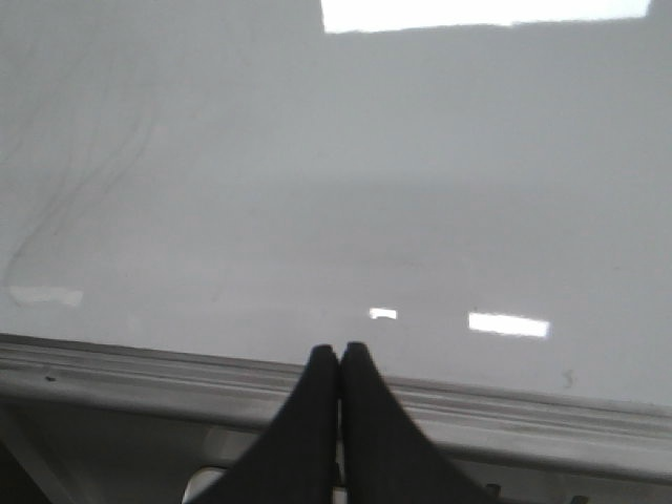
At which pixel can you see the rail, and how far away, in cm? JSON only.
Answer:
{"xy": [471, 405], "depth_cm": 15.6}

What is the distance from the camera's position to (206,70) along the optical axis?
181 mm

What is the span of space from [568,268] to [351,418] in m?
0.104

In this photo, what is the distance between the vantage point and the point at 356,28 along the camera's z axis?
173 millimetres

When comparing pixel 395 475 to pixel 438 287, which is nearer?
pixel 395 475

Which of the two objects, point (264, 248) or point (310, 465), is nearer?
point (310, 465)

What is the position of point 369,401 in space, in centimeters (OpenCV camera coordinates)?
(0.5, 2.7, 8.6)

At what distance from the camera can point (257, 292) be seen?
17.2cm

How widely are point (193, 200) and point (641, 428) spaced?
15.6 centimetres

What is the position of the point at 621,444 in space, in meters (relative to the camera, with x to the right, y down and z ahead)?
(0.081, 0.059, 0.150)

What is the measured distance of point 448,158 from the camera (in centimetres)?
16.7

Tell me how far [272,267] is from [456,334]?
6.4cm

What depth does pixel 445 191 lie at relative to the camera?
16.6cm

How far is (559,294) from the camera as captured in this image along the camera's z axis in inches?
6.21

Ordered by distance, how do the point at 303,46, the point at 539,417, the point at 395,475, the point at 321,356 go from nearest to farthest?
the point at 395,475 → the point at 321,356 → the point at 539,417 → the point at 303,46

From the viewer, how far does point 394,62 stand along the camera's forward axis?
0.561 ft

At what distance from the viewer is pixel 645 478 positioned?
0.151 m

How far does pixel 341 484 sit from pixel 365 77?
4.95 inches
